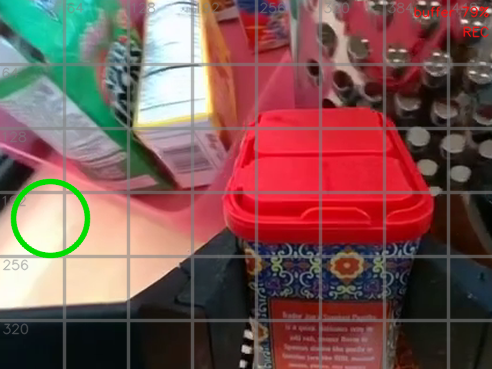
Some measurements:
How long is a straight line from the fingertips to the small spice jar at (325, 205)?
3.6 centimetres
